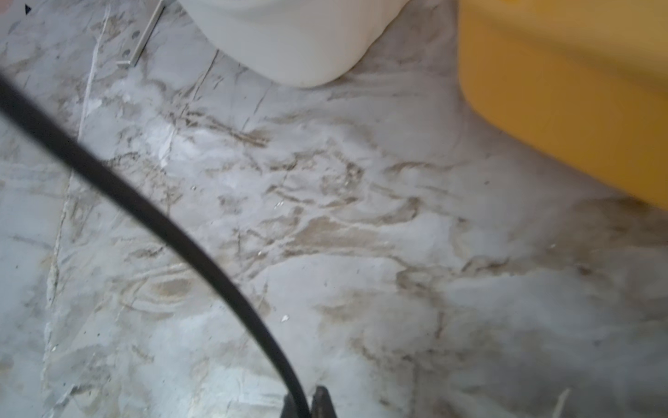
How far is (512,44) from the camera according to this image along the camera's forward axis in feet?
0.356

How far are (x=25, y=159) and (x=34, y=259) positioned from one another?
0.107 meters

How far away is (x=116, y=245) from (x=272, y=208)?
0.112 m

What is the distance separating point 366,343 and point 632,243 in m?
0.109

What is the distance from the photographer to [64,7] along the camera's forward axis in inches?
13.78

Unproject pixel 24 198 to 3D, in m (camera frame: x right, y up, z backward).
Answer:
(-0.257, 0.009, -0.237)

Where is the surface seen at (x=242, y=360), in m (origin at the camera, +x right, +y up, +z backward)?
(-0.045, -0.069, -0.145)

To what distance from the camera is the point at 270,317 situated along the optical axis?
15.0cm

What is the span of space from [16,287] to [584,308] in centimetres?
33.1

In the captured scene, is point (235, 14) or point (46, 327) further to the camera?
point (46, 327)

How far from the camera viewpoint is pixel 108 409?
5.96 inches

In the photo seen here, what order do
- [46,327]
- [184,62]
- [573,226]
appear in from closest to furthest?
[573,226], [46,327], [184,62]

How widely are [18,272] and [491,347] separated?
0.304 meters

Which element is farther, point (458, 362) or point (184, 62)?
point (184, 62)

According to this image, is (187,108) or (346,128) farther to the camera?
(187,108)

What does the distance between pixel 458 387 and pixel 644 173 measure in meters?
0.095

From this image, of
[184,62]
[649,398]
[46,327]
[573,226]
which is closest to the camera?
[649,398]

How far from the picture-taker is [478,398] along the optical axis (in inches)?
4.72

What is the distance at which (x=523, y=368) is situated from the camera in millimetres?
121

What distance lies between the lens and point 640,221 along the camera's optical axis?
132mm

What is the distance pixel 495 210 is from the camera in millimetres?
146

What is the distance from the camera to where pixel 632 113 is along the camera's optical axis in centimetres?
9.9

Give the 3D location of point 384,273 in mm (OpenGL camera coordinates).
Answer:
(23, -28, -146)
